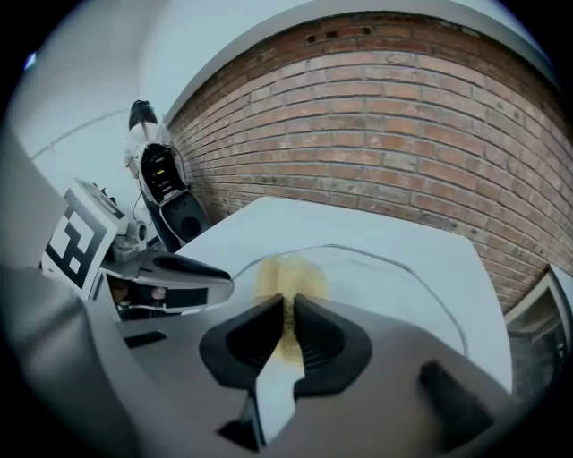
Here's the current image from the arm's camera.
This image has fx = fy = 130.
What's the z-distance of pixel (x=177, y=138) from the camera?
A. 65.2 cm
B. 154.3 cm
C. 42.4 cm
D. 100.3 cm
D.
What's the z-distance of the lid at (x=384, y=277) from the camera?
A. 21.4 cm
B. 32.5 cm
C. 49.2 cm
A.
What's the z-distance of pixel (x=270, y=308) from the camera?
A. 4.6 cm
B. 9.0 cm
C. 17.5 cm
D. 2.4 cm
B.
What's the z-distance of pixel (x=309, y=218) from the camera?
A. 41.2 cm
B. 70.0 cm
A.
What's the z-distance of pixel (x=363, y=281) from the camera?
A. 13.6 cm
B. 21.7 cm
B.
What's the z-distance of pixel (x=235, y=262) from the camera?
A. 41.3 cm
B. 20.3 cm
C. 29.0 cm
C.
